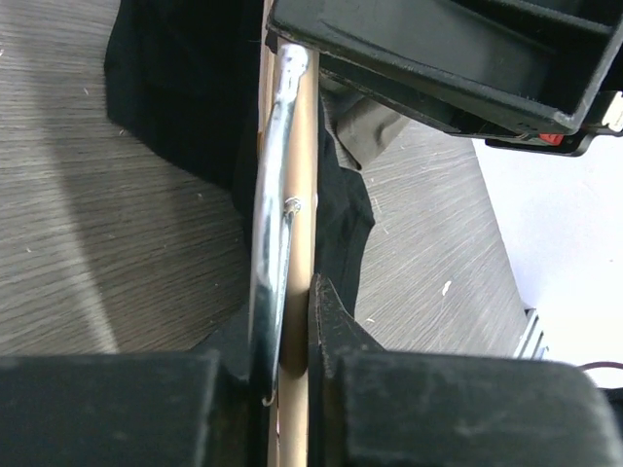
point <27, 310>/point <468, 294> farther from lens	point <468, 294>
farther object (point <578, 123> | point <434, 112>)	point <434, 112>
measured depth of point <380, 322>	14 in
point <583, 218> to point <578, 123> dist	27 in
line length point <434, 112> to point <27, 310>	7 in
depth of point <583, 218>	27 in
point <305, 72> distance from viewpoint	4 in
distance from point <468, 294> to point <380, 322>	9 in
